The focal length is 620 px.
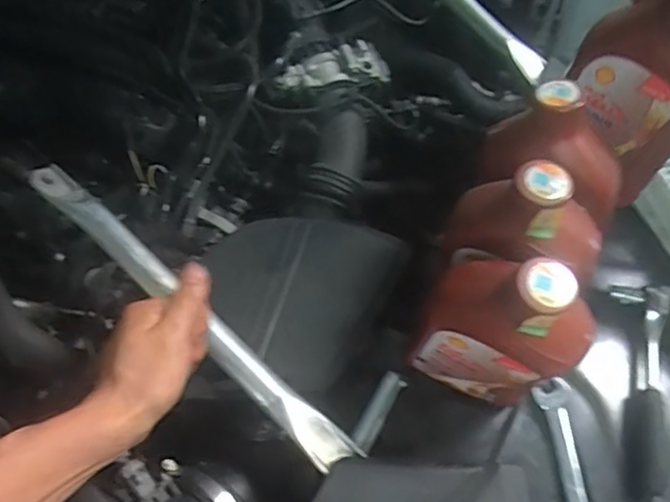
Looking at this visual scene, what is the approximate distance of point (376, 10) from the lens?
0.878 meters

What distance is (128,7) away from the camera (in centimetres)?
81.6

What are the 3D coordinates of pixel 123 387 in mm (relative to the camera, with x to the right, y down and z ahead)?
(-151, 97, 442)

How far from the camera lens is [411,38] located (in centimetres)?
92.2

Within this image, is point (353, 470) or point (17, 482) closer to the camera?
point (17, 482)

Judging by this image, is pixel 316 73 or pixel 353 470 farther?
pixel 316 73

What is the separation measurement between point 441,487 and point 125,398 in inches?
10.70

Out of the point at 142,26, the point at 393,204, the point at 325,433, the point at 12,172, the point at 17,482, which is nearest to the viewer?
the point at 17,482

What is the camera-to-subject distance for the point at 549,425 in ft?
1.849

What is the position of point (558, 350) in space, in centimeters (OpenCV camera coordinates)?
(15.5, 6.9, 43.1)

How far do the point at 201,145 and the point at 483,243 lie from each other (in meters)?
0.377

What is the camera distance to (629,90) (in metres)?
0.510

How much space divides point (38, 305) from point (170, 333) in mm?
305

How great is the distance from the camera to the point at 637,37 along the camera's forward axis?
48.1 cm

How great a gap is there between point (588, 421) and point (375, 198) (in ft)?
1.455

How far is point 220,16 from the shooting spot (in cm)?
83.9

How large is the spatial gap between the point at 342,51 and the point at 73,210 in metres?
0.395

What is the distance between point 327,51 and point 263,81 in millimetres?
103

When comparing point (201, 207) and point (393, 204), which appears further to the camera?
point (393, 204)

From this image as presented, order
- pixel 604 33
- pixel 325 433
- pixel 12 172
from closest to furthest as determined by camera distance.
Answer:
pixel 604 33
pixel 325 433
pixel 12 172

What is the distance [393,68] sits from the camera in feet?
3.180

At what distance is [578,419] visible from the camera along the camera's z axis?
0.570 metres

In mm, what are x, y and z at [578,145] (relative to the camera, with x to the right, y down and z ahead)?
(194, -84, 494)
